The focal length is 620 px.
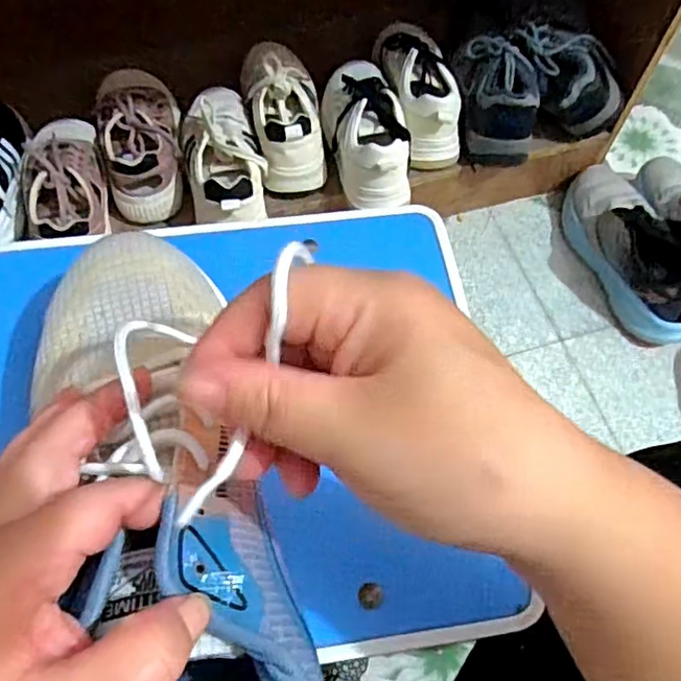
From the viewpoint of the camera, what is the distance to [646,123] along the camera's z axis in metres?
1.05

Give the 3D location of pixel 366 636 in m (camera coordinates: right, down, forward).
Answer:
(0.011, 0.129, 0.270)

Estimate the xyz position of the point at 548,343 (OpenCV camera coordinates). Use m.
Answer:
(0.284, 0.004, 0.843)

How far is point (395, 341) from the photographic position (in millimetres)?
160

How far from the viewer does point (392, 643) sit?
10.54 inches

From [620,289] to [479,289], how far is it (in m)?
0.19

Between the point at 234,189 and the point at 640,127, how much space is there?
74.1 centimetres

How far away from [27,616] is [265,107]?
2.355 feet

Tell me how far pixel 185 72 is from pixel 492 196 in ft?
1.83

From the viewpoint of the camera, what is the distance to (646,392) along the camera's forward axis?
0.82 meters

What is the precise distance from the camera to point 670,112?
41.81 inches

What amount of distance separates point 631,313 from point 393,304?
765 mm

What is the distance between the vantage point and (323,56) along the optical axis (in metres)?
1.02

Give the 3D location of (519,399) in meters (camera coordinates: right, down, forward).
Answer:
(0.047, 0.016, 0.163)

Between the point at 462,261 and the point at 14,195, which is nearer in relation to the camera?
the point at 14,195

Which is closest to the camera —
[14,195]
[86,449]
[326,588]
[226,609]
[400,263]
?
[226,609]

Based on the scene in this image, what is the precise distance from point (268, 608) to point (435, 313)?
0.11 metres

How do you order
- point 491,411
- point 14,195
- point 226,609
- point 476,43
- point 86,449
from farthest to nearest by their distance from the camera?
point 476,43 > point 14,195 > point 86,449 > point 226,609 > point 491,411

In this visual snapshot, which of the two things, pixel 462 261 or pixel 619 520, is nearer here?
pixel 619 520

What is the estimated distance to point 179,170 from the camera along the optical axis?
777 millimetres

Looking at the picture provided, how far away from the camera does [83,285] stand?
0.28 metres

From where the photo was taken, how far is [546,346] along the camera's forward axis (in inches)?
33.03

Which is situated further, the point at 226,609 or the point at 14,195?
the point at 14,195
